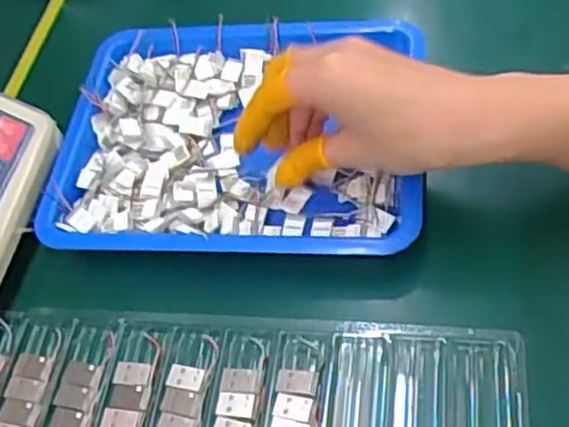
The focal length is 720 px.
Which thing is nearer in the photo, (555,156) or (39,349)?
(555,156)

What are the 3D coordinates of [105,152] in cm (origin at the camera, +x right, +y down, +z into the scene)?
(-11.1, -3.8, 45.0)

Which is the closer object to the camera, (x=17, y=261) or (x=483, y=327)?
(x=483, y=327)

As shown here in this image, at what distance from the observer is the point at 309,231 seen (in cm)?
40.1

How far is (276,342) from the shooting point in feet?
1.198

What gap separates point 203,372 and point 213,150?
0.146 meters

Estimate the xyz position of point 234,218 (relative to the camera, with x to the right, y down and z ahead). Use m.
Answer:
(-0.028, 0.003, 0.404)

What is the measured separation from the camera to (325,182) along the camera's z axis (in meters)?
0.414

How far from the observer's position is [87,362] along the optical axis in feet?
1.233

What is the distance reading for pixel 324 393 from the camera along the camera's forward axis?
347mm

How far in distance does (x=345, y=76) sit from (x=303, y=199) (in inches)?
3.65

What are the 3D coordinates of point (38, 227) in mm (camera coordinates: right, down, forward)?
(-138, 8, 405)

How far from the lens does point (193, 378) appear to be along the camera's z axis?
0.361 m

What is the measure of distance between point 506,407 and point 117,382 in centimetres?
19.2

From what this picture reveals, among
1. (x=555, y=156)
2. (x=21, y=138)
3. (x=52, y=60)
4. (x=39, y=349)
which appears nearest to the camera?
(x=555, y=156)

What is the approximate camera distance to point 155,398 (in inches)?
14.13

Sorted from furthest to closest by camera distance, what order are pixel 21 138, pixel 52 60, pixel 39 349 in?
pixel 52 60 > pixel 21 138 > pixel 39 349

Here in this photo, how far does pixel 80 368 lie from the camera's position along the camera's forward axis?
0.374m

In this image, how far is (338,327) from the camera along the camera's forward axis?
365 millimetres

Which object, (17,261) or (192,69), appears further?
(192,69)

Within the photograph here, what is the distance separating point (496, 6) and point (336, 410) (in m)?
0.330

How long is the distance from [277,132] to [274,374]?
13.6cm

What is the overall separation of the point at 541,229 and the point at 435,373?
0.112 metres
